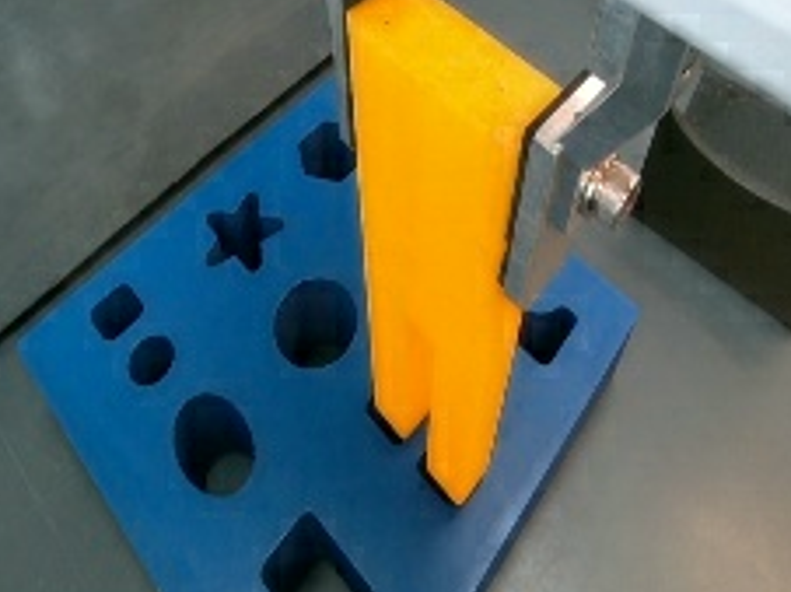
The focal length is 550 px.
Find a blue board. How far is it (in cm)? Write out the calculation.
Position in the image: (229, 341)
Edges: (99, 275), (499, 558)
Size in pixels = sqrt((499 - 99)**2 + (558 - 275)**2) = 490 px
Real size ~ 22.9 cm
Distance from the camera = focal length * real size / size in pixels = 550 * 22.9 / 490 = 25.7 cm
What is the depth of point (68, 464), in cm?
29.5
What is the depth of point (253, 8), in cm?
41.3
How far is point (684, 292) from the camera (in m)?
0.348
